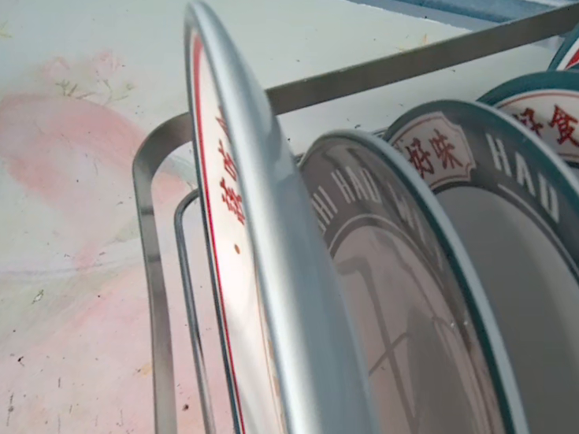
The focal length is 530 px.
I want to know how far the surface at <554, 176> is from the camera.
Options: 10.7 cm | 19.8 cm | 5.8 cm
10.7 cm
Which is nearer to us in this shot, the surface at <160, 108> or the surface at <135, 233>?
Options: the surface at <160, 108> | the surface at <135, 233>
the surface at <135, 233>
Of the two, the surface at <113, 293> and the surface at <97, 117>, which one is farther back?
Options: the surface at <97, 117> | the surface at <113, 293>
the surface at <97, 117>
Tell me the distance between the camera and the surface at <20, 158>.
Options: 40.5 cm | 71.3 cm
40.5 cm
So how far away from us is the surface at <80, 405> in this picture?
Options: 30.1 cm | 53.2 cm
30.1 cm
